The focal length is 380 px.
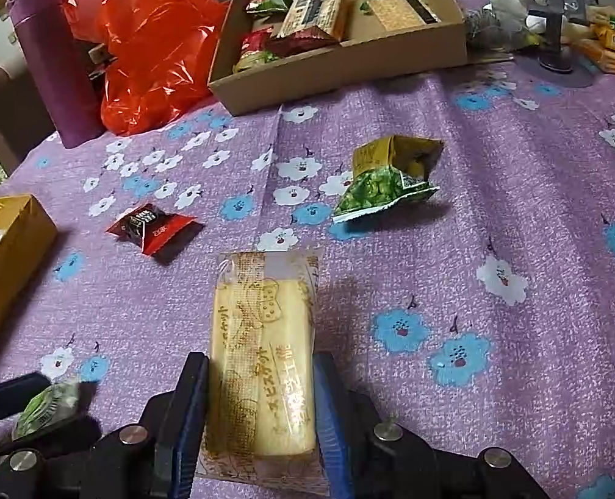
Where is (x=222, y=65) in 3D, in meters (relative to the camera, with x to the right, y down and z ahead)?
(-0.070, -0.163, 0.296)

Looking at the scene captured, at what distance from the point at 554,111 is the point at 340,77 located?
161 millimetres

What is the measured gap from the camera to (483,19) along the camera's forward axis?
0.902ft

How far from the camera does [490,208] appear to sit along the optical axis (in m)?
0.168

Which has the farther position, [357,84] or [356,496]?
[357,84]

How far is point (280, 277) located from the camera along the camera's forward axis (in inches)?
5.37

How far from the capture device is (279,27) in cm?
34.0

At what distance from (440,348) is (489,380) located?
0.078ft

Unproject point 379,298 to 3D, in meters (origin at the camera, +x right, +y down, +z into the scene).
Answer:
(0.031, 0.020, 0.158)

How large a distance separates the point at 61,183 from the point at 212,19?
0.743 ft

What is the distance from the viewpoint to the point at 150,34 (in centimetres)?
30.4

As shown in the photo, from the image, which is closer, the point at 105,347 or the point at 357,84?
the point at 105,347

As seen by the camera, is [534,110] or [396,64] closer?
[534,110]

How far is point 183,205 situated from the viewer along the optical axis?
236 mm

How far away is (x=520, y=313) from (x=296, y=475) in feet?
0.344

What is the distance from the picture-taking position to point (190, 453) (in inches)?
2.98

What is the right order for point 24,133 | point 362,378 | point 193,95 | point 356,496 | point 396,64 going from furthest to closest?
point 24,133
point 193,95
point 396,64
point 362,378
point 356,496

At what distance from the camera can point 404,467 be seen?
0.068 m

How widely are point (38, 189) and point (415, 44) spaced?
1.273 feet

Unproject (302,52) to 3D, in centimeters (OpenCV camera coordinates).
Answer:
(0.1, -14.3, 24.7)

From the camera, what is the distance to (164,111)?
334 millimetres

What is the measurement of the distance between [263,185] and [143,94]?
218 millimetres

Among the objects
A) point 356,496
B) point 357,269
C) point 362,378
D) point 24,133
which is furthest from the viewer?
point 24,133
